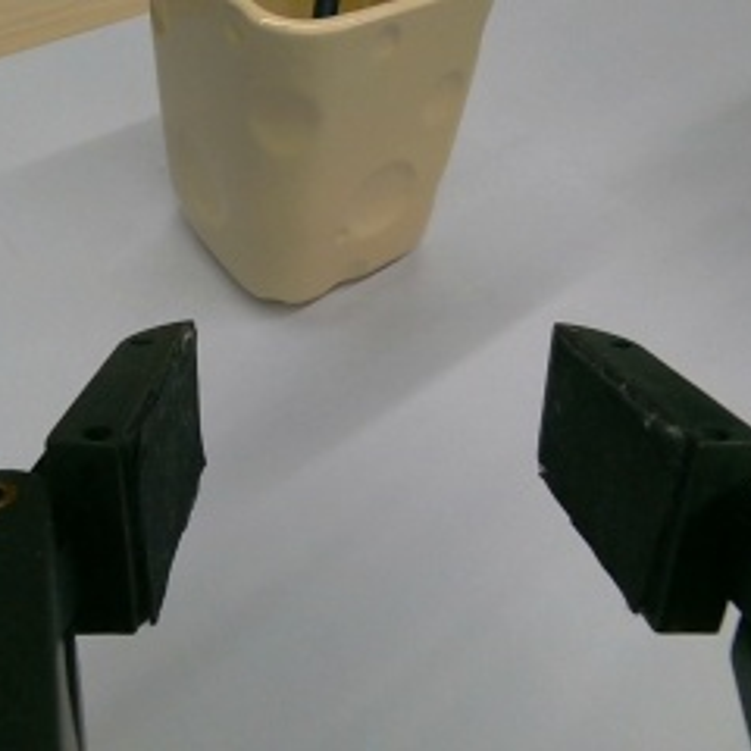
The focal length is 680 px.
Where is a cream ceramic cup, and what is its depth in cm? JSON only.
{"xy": [311, 101], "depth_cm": 17.2}
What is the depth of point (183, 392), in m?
0.10
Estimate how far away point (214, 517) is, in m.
0.20
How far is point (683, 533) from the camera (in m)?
0.08
